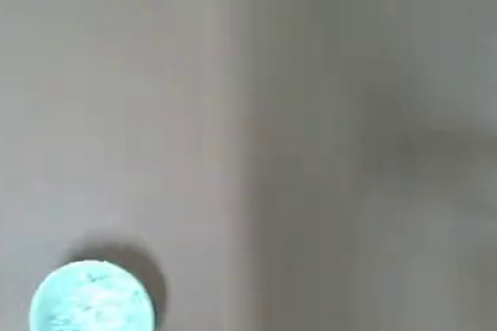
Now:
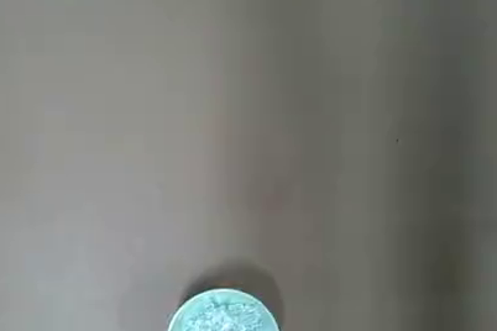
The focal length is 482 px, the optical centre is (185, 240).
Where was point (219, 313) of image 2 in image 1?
[88, 288]
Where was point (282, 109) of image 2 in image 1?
[140, 65]
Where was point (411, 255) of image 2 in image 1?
[290, 214]
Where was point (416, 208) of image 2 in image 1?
[292, 163]
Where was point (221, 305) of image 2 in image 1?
[90, 279]
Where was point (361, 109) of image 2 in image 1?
[225, 60]
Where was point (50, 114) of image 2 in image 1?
out of view
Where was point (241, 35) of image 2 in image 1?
out of view
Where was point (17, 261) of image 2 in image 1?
out of view
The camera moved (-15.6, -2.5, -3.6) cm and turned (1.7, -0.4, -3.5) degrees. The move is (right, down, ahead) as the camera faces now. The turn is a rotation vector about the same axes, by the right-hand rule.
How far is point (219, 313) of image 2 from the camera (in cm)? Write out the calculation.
In image 1: (88, 288)
Lens distortion: small
With the camera's turn undone = (88, 288) rotated by (-1.7, 0.4, 3.5) degrees = (88, 296)
Parallax in x = 88 − 219 = -131 px
Pixels from centre = 88 − 185 = -97 px
Depth = (focal length × move right − pixels from centre × move ahead) / parallax = (482 × (-15.6) − (-97) × (-3.6)) / (-131) = (-7519.2 − 349.2) / (-131) = -7868.4 / (-131) = 60.1 cm
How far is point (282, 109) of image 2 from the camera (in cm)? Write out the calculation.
In image 1: (140, 65)
Lens distortion: small
With the camera's turn undone = (140, 65) rotated by (-1.7, 0.4, 3.5) degrees = (154, 79)
Parallax in x = 154 − 282 = -128 px
Pixels from centre = 154 − 185 = -31 px
Depth = (focal length × move right − pixels from centre × move ahead) / parallax = (482 × (-15.6) − (-31) × (-3.6)) / (-128) = (-7519.2 − 111.6) / (-128) = -7630.8 / (-128) = 59.6 cm
